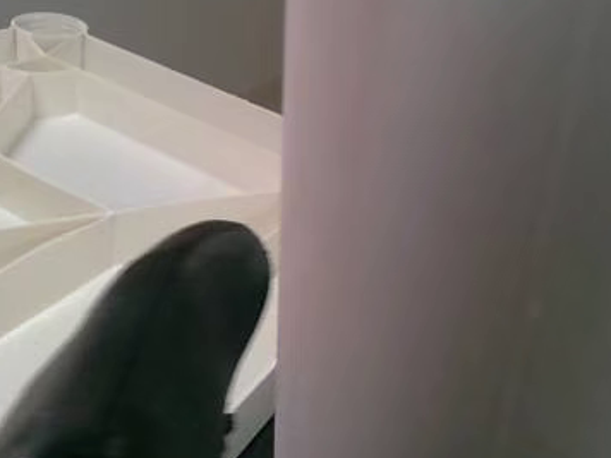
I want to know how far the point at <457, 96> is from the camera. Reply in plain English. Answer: The point at <457, 96> has a depth from the camera of 4.9 centimetres.
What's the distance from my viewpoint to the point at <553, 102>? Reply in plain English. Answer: The camera's distance to the point at <553, 102> comes out to 4.7 centimetres.
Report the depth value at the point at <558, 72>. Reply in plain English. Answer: Relative to the camera, the point at <558, 72> sits at a depth of 4.6 centimetres.
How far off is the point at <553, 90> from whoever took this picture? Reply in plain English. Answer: Relative to the camera, the point at <553, 90> sits at a depth of 4.6 centimetres.
